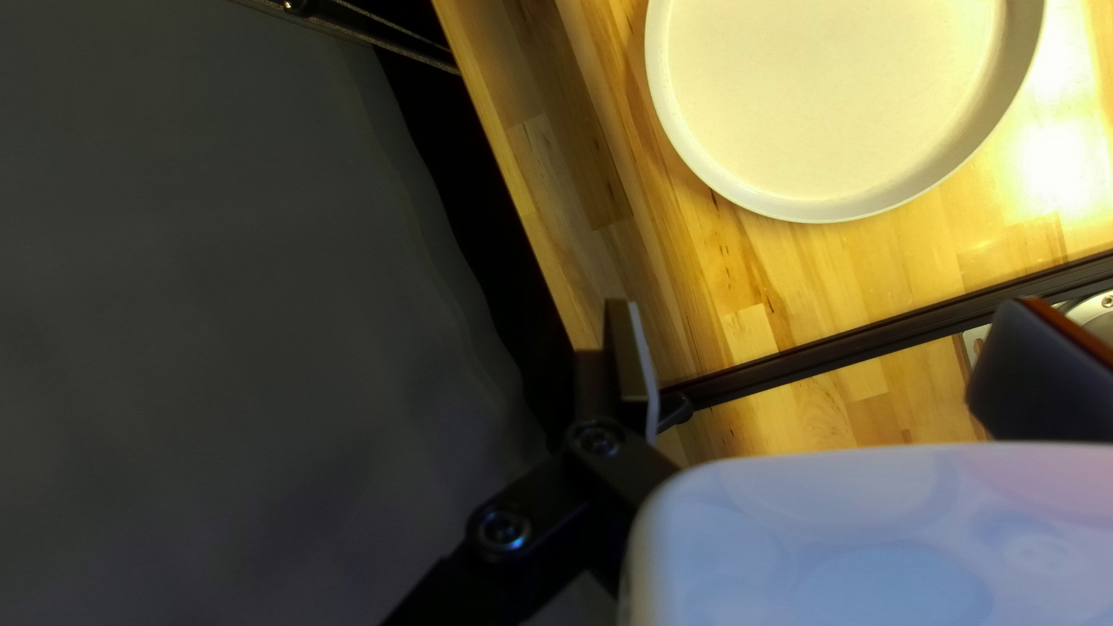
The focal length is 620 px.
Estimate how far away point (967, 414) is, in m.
0.49
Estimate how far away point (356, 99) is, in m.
0.56
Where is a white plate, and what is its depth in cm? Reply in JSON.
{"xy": [832, 98], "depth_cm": 43.0}
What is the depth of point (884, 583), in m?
0.06
